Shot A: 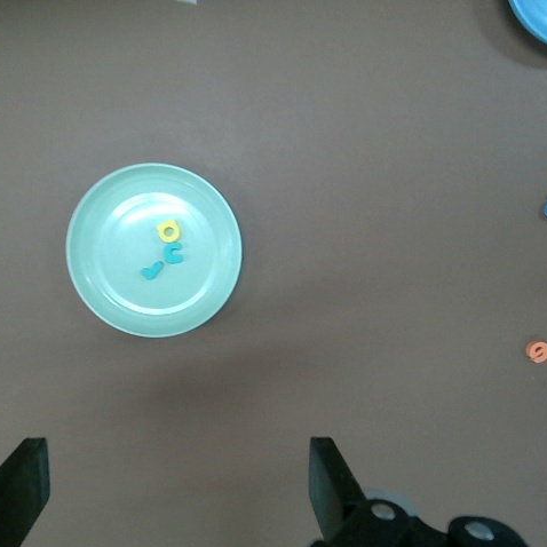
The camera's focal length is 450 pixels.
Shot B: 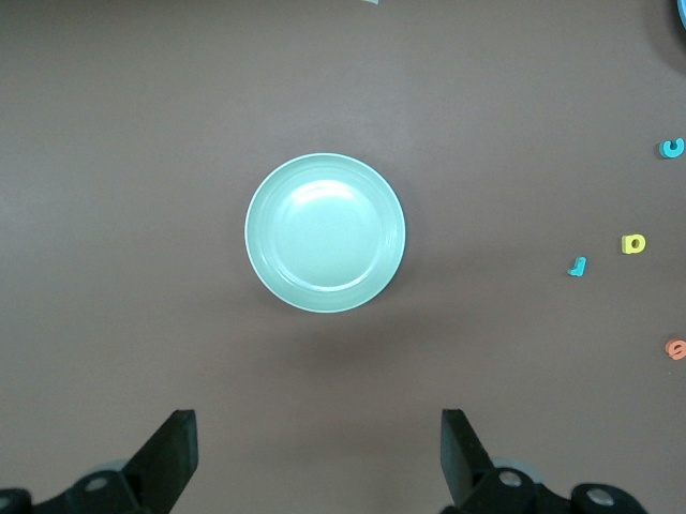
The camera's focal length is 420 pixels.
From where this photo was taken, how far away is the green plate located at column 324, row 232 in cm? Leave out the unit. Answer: 52.6
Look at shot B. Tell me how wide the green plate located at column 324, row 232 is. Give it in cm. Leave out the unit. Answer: 19.8
